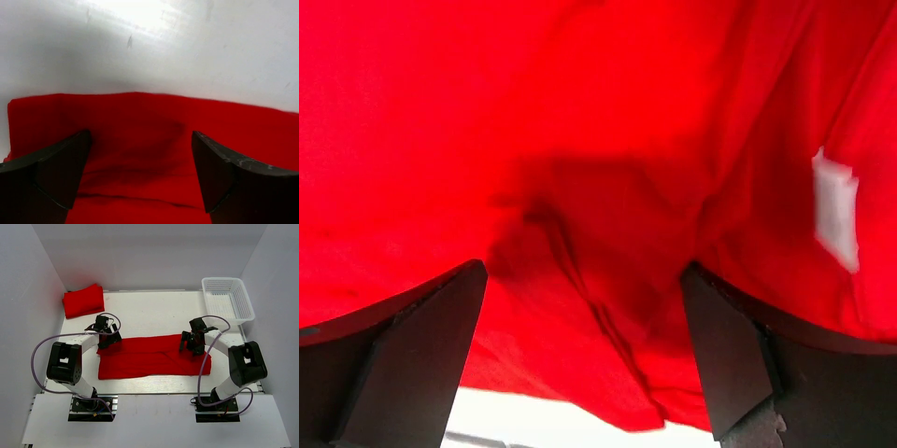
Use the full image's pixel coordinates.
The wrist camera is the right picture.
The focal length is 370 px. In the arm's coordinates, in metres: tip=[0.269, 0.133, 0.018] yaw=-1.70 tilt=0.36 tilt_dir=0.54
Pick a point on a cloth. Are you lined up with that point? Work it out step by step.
Cloth: pixel (607, 186)
Going straight down, the gripper lands at: (586, 261)
Error right in the picture ~ 0.008 m
Error up in the picture ~ 0.035 m
Picture right, in the arm's axes = (cos(yaw), sin(yaw)) = (cos(-1.70), sin(-1.70)) = (-0.129, -0.992)
Picture up, in the arm's axes = (-sin(yaw), cos(yaw)) = (0.992, -0.129)
Move = error right * picture right + error up * picture up = 0.008 * (-0.129, -0.992) + 0.035 * (0.992, -0.129) = (0.034, -0.012) m
New position = tip + move = (0.269, 0.133) + (0.034, -0.012) = (0.303, 0.121) m
Length of the move = sqrt(0.034**2 + (-0.012)**2) = 0.036 m
Lined up (within 0.02 m)? 0.036 >= 0.02, so no
